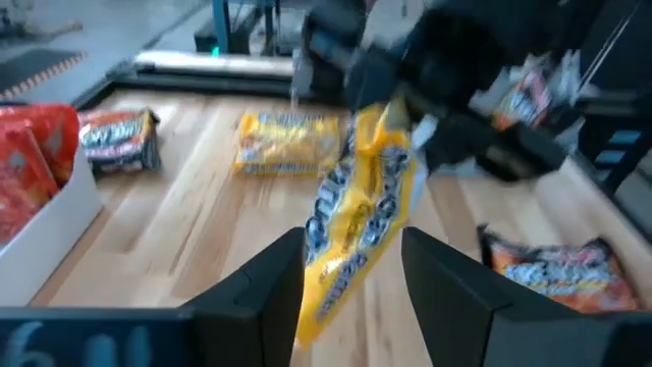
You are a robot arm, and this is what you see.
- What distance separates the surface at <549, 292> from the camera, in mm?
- 268 millimeters
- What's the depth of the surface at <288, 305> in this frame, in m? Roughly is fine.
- 0.08 meters
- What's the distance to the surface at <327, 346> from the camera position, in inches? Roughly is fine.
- 10 inches
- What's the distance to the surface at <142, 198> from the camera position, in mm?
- 373 millimeters
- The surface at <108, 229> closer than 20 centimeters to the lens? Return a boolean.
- false
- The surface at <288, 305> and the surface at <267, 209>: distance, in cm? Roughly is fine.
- 30 centimeters
